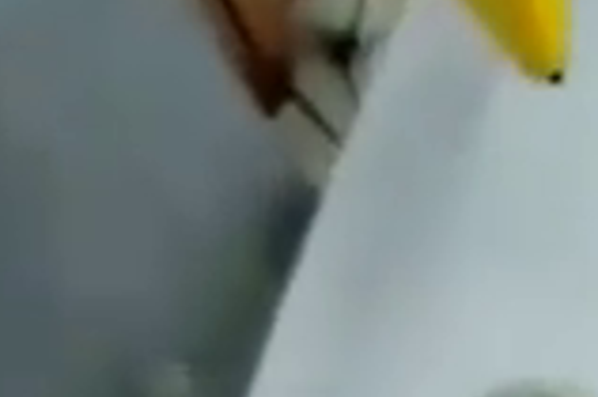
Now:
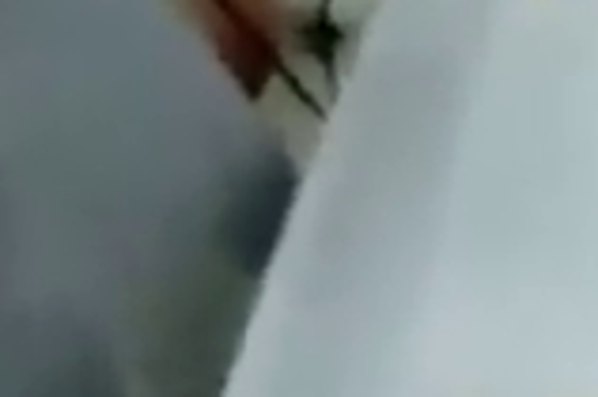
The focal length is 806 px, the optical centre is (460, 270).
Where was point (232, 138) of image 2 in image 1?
[254, 157]
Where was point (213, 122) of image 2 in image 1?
[237, 143]
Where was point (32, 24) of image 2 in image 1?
[84, 69]
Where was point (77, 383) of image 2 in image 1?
[117, 383]
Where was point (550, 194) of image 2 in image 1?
[539, 222]
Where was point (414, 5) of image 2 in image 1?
[420, 44]
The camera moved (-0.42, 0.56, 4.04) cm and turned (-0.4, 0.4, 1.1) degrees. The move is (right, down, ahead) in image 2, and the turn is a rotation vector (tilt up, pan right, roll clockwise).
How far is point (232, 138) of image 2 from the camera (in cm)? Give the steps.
In image 1: (254, 157)
Lens distortion: too large to triangulate
Depth by eye ≈ 31.2 cm
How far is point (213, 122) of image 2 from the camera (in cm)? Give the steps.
In image 1: (237, 143)
Lens distortion: too large to triangulate
Depth by eye ≈ 30.1 cm
